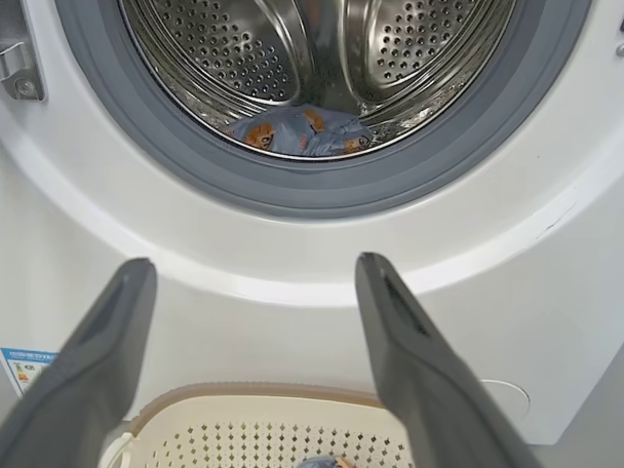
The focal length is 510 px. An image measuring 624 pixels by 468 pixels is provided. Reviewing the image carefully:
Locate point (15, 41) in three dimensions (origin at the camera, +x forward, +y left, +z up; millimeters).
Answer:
(300, 191, 124)

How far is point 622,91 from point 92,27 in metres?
0.354

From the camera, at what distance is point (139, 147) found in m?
0.361

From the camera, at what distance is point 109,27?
0.311m

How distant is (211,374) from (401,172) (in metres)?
0.266

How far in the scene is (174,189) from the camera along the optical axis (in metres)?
0.386

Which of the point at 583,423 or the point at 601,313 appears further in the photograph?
the point at 583,423

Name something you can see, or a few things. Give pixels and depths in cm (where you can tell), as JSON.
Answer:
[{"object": "basket", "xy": [221, 452], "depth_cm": 49.8}, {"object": "drum", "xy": [250, 9]}, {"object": "clothes", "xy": [301, 129]}]

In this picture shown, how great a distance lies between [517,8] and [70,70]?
30.0 cm

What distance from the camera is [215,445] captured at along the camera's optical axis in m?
0.491

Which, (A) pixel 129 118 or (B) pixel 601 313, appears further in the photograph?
(B) pixel 601 313

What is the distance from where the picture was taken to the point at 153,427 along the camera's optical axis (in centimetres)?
43.2

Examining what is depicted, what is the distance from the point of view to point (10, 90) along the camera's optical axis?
32.5cm

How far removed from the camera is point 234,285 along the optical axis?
0.431m

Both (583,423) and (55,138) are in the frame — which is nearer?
(55,138)

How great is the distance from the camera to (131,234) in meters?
0.405

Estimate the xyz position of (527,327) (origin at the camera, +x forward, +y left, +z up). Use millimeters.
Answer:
(464, -184, -80)

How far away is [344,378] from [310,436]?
6.1 cm
